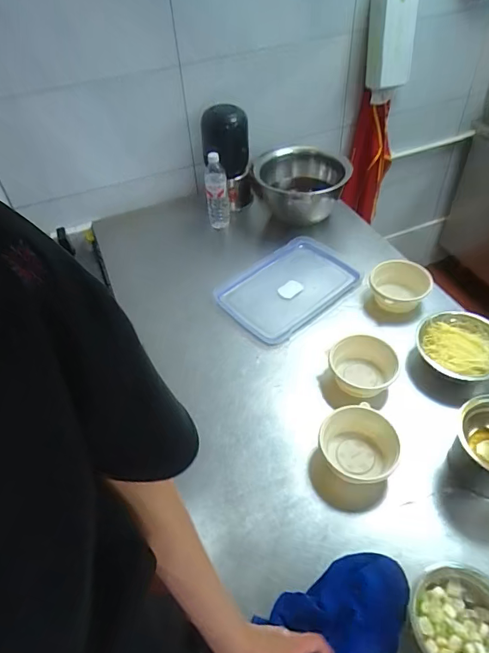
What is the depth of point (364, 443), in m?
0.783
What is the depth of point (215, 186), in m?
1.298
